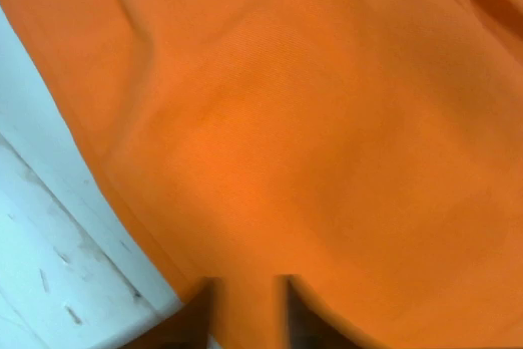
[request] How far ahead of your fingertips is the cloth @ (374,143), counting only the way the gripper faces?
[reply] 113 millimetres.
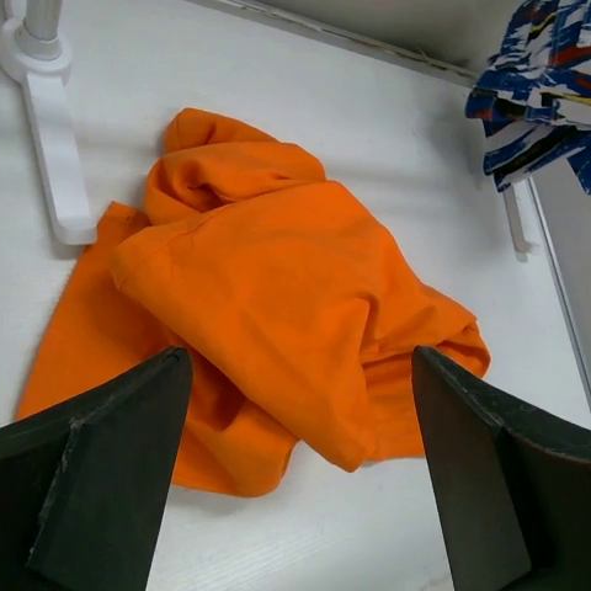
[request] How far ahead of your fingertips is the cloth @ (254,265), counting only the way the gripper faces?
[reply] 190 millimetres.
